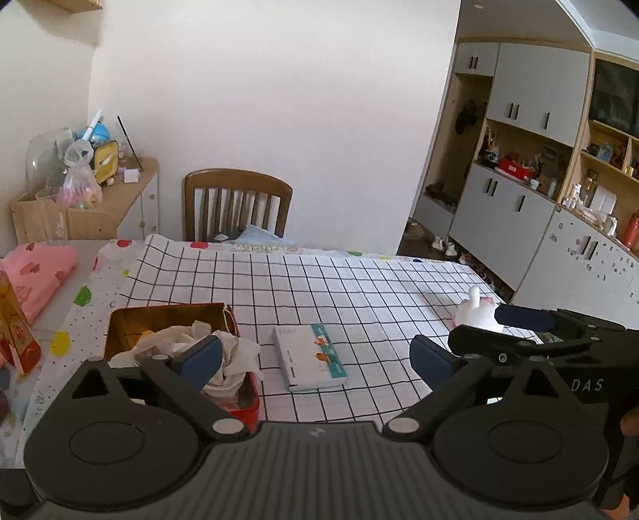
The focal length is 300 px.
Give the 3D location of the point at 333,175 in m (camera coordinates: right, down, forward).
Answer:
(0.078, -0.432, 1.360)

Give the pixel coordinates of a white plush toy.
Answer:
[477,312]

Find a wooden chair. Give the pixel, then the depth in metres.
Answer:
[238,204], 1.247 metres

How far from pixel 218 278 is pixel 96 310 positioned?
0.824 feet

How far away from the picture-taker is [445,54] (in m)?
1.14

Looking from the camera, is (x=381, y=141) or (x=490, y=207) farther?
(x=490, y=207)

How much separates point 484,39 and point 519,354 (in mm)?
3366

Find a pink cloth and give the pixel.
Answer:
(36, 272)

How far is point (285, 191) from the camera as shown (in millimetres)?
1157

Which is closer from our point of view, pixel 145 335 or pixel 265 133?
pixel 145 335

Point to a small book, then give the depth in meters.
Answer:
[310, 356], 0.420 meters

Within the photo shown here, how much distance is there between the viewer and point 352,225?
153.6 cm

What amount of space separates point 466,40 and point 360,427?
3609mm

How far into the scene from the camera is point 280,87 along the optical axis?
107.6 centimetres

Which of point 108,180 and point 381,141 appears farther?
point 381,141

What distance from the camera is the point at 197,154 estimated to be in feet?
3.71

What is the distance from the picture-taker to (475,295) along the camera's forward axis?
0.52 meters

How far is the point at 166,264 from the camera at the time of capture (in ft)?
1.84

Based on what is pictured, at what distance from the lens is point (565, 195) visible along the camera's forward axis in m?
1.61

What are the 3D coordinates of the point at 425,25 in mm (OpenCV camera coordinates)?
(534, -1179, 1030)

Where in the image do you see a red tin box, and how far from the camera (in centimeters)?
[120, 322], 36.4 centimeters

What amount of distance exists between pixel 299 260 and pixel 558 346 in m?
0.60
